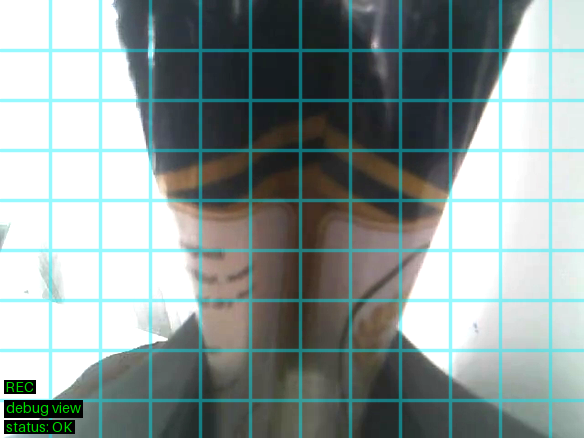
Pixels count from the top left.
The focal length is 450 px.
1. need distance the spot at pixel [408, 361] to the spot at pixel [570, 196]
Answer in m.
Approximately 0.446 meters.
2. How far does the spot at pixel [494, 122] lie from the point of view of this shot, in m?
Somewhere near 0.464 meters.
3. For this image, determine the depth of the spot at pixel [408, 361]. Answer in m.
Close to 0.082 meters.
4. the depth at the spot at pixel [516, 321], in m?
0.519 meters, roughly.
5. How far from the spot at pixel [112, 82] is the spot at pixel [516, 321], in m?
Just about 0.714 meters.
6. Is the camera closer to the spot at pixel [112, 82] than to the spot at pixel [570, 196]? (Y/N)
N
